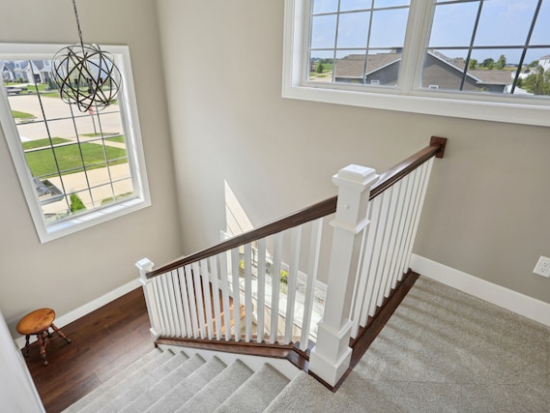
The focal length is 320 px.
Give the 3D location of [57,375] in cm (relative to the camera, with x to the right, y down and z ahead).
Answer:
(-223, 173, 316)

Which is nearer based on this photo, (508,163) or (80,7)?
(508,163)

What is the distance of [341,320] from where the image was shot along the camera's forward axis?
1.37 metres

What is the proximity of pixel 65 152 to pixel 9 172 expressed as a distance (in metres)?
0.56

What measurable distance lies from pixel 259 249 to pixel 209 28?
253cm

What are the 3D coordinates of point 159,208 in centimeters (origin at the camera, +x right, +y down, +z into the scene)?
(-157, 3, 428)

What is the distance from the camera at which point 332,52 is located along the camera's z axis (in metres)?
2.49

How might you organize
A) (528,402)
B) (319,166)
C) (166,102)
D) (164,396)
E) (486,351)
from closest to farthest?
(528,402), (486,351), (164,396), (319,166), (166,102)

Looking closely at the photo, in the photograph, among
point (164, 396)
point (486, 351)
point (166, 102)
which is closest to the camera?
point (486, 351)

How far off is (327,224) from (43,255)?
3045mm

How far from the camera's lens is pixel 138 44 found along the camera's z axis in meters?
3.45

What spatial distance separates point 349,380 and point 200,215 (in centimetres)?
303

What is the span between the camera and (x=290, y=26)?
2507 millimetres

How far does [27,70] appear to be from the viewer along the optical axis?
2894mm

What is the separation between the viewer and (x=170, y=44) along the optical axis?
3.50 metres

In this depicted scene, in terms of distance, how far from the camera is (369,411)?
139cm

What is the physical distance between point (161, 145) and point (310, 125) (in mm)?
2225

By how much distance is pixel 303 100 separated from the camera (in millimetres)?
2608

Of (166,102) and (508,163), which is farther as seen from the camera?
(166,102)

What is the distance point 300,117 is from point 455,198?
1322mm

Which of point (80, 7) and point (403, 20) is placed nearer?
point (403, 20)

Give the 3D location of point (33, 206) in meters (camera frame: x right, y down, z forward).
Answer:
(-2.45, 0.00, 3.13)

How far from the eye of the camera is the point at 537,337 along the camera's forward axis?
1851 mm
